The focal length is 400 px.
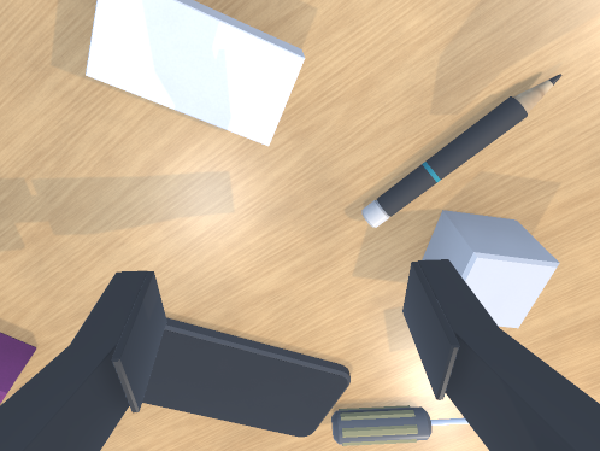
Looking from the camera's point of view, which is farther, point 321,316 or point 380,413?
point 380,413

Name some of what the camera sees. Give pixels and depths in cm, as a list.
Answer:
- block (189, 57): 12.7 cm
- phone (242, 380): 23.1 cm
- pen (456, 153): 16.2 cm
- screwdriver (384, 425): 24.7 cm

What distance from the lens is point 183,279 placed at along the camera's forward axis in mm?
200

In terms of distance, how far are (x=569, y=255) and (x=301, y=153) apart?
0.479 ft

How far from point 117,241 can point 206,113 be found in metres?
0.09

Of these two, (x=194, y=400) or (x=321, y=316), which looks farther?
(x=194, y=400)

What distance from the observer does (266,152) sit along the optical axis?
168mm

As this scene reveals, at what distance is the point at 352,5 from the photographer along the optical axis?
0.462ft

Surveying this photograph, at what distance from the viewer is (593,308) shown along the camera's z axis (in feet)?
0.74

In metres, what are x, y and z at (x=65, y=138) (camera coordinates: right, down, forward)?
(-0.096, -0.036, 0.160)

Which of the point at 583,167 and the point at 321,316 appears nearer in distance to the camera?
the point at 583,167

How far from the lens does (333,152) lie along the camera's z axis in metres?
0.17

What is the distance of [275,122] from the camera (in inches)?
5.50

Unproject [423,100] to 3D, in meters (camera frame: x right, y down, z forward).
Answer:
(0.049, -0.050, 0.160)

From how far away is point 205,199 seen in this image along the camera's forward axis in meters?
0.18

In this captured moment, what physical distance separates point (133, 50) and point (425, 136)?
0.380 feet

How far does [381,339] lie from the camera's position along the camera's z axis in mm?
230

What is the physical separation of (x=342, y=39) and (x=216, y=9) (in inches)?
1.84
